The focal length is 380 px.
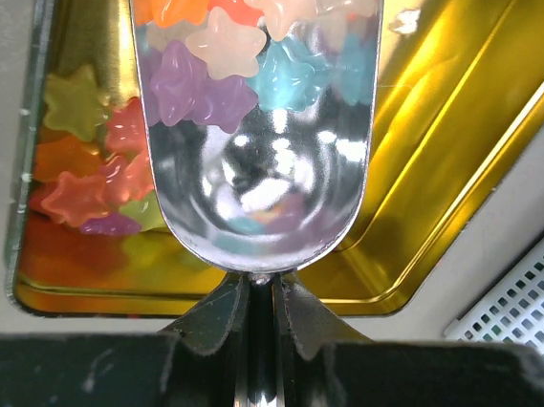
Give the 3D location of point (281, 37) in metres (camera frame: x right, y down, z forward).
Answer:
(0.003, -0.046, 0.105)

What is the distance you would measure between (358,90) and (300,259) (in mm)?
54

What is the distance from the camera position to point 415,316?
318 millimetres

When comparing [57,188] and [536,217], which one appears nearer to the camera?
[57,188]

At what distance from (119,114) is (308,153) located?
0.077 m

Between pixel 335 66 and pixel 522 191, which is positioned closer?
pixel 335 66

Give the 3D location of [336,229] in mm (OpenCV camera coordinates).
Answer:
(20, 8, 117)

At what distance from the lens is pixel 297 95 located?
110 millimetres

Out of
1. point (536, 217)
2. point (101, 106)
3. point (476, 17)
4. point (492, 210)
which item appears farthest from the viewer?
point (536, 217)

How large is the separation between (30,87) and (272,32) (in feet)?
0.274

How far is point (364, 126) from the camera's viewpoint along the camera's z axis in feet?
0.379

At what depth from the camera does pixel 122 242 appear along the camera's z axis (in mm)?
173

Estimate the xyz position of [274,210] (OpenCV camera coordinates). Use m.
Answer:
(0.001, 0.002, 0.116)

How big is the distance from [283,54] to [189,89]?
28 mm

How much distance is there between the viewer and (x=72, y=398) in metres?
0.031

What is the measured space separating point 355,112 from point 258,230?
0.047 m

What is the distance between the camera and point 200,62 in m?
0.107

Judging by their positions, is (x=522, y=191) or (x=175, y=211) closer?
(x=175, y=211)

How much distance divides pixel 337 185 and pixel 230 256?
40 millimetres

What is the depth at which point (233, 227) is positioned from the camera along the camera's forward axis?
0.383ft

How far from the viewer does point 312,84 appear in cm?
11.0

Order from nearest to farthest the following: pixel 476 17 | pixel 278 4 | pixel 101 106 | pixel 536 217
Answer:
pixel 278 4 < pixel 101 106 < pixel 476 17 < pixel 536 217

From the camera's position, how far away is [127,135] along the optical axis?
148mm
